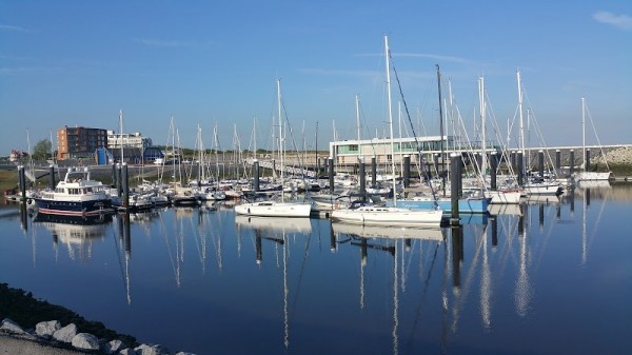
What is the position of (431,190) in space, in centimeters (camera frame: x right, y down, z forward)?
(826, 90, 4275)

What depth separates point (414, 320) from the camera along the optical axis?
17.3 metres

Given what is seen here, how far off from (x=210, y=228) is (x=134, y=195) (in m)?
17.8

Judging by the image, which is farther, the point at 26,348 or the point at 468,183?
the point at 468,183

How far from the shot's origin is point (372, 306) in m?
19.0

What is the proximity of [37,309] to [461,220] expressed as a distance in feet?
91.3

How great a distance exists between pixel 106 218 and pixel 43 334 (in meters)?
35.0

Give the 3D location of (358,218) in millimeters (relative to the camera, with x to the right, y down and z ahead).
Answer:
(2663, 2564, 37281)

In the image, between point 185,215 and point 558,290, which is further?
point 185,215

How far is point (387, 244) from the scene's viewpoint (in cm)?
3066

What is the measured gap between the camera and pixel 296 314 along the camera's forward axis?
1828 cm

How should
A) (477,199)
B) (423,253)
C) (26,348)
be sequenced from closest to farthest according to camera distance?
(26,348)
(423,253)
(477,199)

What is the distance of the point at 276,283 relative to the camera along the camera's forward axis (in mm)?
22766

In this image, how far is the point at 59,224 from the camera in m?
44.2

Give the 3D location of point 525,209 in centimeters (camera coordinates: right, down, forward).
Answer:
(1641, 248, 4688)

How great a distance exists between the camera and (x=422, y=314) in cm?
1797

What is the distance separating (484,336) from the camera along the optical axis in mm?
15648

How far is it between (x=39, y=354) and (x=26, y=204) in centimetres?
5581

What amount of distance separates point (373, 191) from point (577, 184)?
32.5m

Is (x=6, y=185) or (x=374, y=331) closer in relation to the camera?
(x=374, y=331)

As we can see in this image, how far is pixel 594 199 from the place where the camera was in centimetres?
5366

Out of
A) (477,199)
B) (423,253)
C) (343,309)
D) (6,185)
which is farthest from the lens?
(6,185)

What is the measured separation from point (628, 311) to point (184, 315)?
43.9ft
